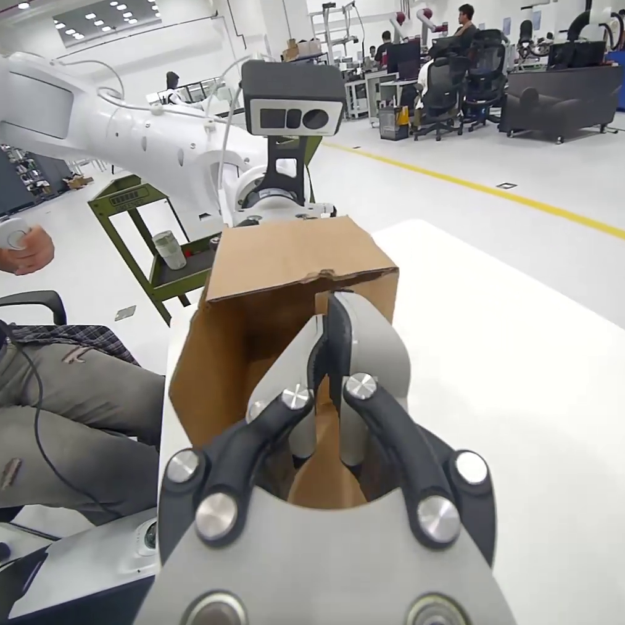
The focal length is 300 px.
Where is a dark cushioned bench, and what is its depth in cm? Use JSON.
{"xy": [563, 102], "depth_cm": 293.2}
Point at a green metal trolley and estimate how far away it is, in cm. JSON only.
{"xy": [131, 200], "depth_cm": 77.0}
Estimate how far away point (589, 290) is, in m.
1.31
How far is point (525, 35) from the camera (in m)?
3.02
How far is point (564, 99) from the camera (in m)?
2.94
